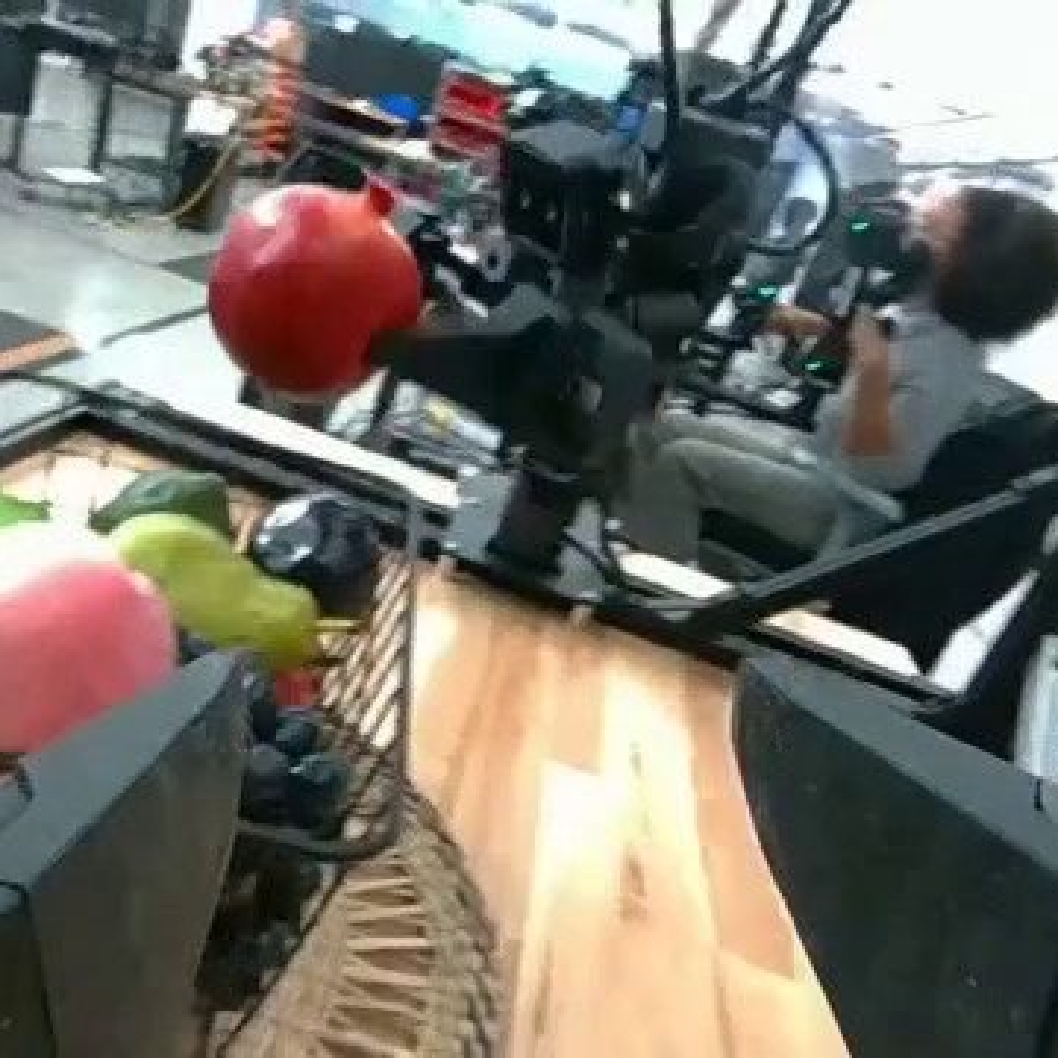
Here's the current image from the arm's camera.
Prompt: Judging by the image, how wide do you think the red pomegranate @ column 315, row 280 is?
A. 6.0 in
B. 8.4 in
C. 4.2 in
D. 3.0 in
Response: D

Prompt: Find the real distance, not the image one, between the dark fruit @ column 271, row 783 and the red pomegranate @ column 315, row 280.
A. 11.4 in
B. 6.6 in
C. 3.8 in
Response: B

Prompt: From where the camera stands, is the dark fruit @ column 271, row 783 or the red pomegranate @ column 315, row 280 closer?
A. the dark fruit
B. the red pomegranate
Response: A

